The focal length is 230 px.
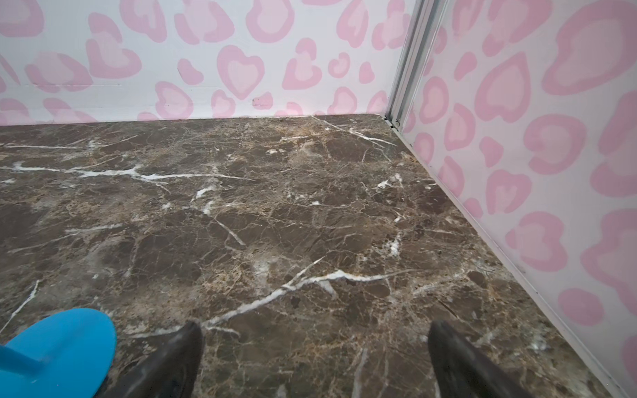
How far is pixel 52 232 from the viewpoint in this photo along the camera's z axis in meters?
0.210

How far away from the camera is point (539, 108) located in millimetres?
262

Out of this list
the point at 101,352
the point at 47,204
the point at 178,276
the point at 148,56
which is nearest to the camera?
the point at 101,352

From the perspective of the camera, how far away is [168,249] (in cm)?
21.0

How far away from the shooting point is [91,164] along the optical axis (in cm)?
27.9

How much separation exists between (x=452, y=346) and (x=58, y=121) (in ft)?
1.830

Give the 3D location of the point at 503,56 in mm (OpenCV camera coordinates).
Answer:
(229, -164, 293)

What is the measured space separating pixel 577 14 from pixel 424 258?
26.0cm

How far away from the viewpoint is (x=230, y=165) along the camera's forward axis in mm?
300

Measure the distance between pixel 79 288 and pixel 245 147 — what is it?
220mm

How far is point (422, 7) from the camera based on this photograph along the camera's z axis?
37.0cm

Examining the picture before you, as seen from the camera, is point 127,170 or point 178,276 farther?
point 127,170

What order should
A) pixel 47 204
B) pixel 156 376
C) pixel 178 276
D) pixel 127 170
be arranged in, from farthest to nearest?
pixel 127 170 > pixel 47 204 > pixel 178 276 > pixel 156 376

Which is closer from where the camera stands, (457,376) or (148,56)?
(457,376)

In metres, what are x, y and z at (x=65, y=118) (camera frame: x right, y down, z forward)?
(-0.399, -0.118, 0.358)

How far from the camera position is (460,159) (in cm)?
36.7

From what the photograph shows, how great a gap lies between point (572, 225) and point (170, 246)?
0.402 meters

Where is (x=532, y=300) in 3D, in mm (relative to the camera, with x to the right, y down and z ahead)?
(193, 85, 211)

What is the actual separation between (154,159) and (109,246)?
0.125m

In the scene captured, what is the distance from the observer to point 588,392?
16.7 centimetres

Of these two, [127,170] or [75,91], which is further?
[75,91]

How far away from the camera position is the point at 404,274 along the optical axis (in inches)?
8.51

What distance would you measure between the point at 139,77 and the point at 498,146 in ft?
1.720
